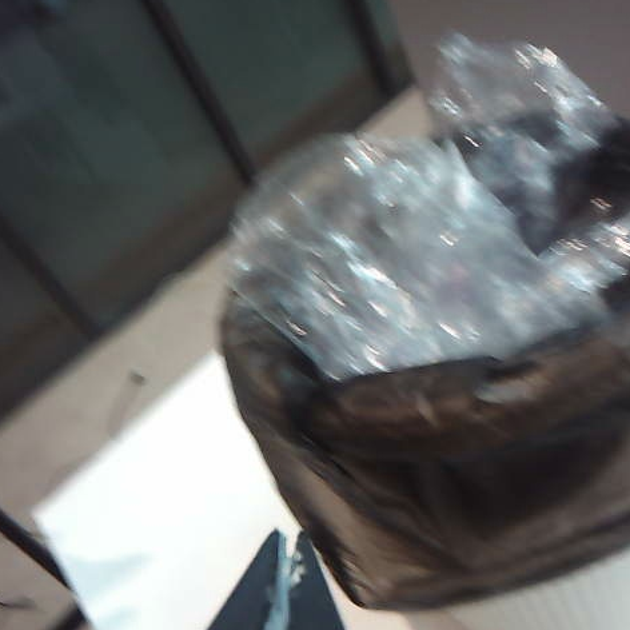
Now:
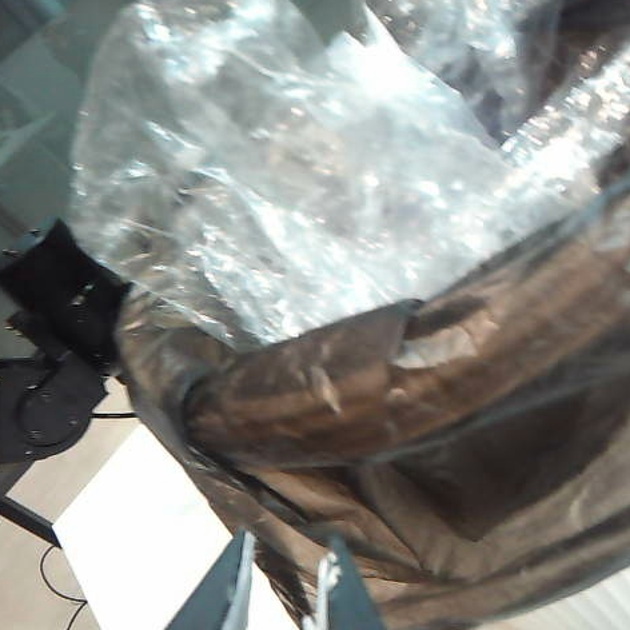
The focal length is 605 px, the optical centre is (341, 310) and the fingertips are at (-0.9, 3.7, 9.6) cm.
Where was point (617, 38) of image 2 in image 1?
[627, 202]
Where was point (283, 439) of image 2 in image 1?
[385, 438]
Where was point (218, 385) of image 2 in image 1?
[337, 394]
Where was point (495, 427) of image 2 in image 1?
[524, 453]
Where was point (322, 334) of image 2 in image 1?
[423, 370]
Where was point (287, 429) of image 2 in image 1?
[390, 431]
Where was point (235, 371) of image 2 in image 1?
[354, 387]
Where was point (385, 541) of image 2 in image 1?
[425, 529]
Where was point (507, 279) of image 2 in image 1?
[558, 355]
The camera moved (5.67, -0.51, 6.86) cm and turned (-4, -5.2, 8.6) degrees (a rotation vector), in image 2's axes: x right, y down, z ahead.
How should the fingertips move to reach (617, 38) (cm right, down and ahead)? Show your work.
In image 1: (627, 202)
Lens distortion: small
Without the rotation = (627, 202) rotated by (4, 5.2, -8.6) degrees = (679, 103)
Shift in y = 103 - 38 = 65 px
Pixels from centre = 103 - 310 = -207 px
Depth = (focal length * move down - pixels from centre * move ahead) / shift = (605 * (-0.51) - (-207) * 6.86) / 65 = (-308.55 - (-1420.02)) / 65 = 1111.47 / 65 = 17.1 cm
Right of the camera = (x - centre x) * depth / focal length = (617 - 341) * 17.1 / 605 = 7.8 cm
Down from the camera = (y - centre y) * depth / focal length = (38 - 310) * 17.1 / 605 = -7.7 cm
Offset = (right, down, depth) - fingertips = (7.8, -7.7, 17.1) - (-0.9, 3.7, 9.6) = (8.7, -11.4, 7.5) cm
Would the fingertips close on that exact spot? no
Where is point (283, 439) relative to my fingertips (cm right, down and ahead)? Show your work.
In image 1: (385, 438)
Lens distortion: small
Without the rotation = (385, 438) rotated by (4, 5.2, -8.6) degrees = (455, 384)
Shift in x = 455 - 283 = 172 px
Pixels from centre = 455 - 341 = 114 px
Depth = (focal length * move right - pixels from centre * move ahead) / shift = (605 * 5.67 - 114 * 6.86) / 172 = (3430.35 - 782.04) / 172 = 2648.31 / 172 = 15.4 cm
Right of the camera = (x - centre x) * depth / focal length = (283 - 341) * 15.4 / 605 = -1.5 cm
Down from the camera = (y - centre y) * depth / focal length = (439 - 310) * 15.4 / 605 = 3.3 cm
Offset = (right, down, depth) - fingertips = (-1.5, 3.3, 15.4) - (-0.9, 3.7, 9.6) = (-0.6, -0.4, 5.8) cm
Would the fingertips close on that exact spot? no
